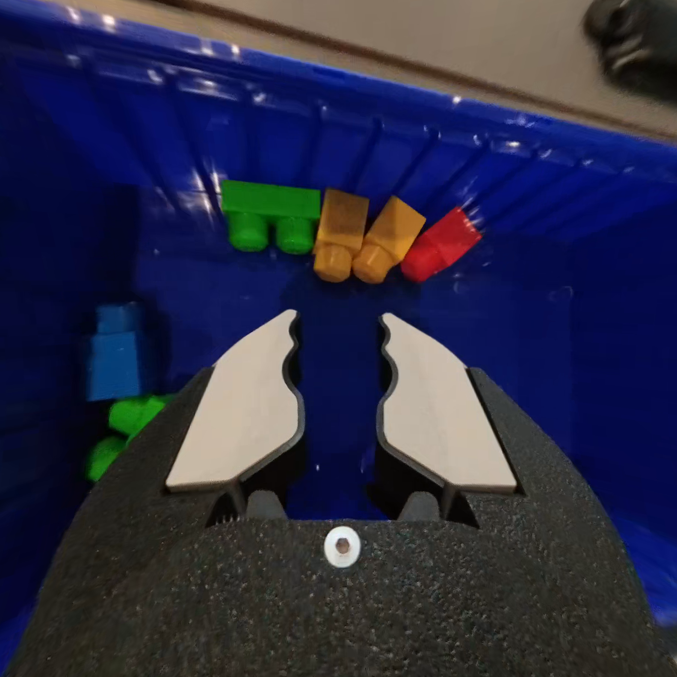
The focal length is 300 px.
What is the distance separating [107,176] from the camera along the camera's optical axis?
0.200 meters

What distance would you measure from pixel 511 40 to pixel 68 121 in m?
0.364

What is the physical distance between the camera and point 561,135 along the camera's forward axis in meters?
0.167

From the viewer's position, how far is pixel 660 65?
11.72 inches

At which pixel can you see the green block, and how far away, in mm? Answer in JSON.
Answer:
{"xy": [271, 215], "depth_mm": 203}

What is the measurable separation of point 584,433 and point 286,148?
323 millimetres

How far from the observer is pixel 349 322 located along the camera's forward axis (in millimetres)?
239

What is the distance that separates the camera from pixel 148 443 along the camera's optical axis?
7.0 centimetres

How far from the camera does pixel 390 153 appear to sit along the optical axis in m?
0.174

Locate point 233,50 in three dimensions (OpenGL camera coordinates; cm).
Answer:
(-4.6, 12.7, -13.4)

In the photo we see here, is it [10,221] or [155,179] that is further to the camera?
[155,179]

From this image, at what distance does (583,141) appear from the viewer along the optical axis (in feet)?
0.562

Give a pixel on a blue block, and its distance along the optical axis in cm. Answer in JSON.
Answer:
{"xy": [114, 354], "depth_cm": 17.8}

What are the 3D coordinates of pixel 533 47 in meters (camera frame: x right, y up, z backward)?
(0.185, 0.276, -0.283)

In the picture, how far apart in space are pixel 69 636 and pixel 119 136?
214mm

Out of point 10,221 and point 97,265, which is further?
point 97,265

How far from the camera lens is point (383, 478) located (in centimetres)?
7.8

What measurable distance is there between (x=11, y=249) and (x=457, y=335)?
27.6 centimetres

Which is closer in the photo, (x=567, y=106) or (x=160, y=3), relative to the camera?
(x=160, y=3)
